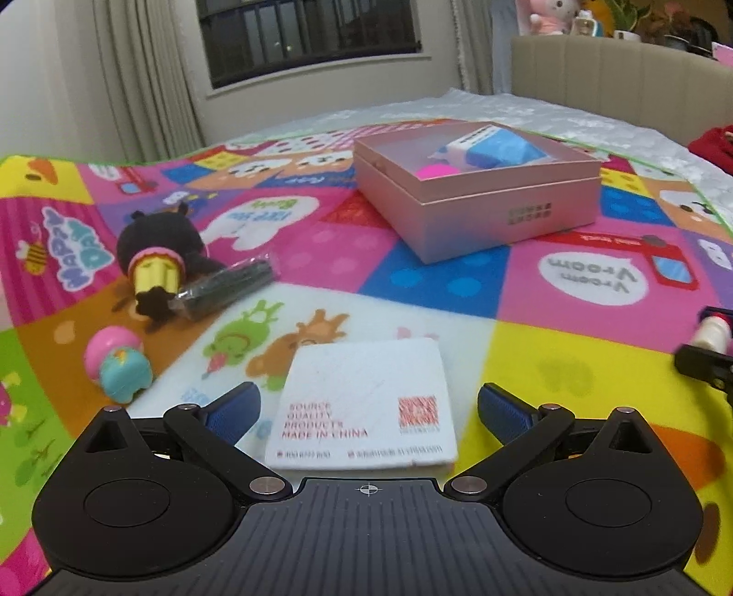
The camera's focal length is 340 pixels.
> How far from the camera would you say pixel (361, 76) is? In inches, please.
~72.6 in
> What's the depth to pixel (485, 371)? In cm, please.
~16.8 cm
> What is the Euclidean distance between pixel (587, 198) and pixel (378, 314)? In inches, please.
~9.1 in
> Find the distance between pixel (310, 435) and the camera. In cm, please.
~13.0 cm
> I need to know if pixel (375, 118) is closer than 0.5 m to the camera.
No
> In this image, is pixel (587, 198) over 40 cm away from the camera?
No
